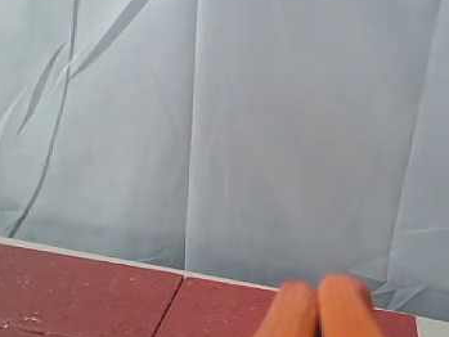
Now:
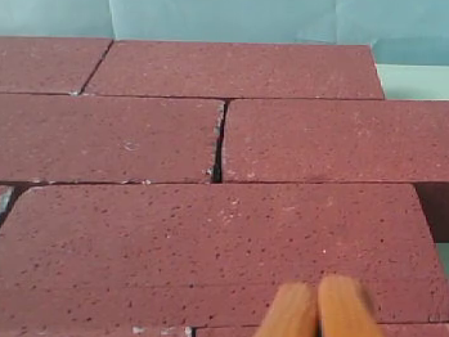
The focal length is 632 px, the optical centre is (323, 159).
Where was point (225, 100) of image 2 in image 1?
out of view
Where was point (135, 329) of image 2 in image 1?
out of view
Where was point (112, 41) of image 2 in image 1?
[182, 278]
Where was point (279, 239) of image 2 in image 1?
out of view
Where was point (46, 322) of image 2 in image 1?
out of view
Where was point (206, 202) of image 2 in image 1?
out of view
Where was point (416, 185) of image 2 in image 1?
out of view
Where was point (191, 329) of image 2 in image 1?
out of view
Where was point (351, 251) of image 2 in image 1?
out of view
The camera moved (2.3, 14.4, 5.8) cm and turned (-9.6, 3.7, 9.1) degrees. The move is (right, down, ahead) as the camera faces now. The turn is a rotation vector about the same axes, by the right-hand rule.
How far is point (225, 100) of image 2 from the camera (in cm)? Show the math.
In image 1: out of view, so can't triangulate
Depth by eye ~ 49.3 cm
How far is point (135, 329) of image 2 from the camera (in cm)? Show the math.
In image 1: out of view, so can't triangulate
Depth by eye ~ 28.7 cm
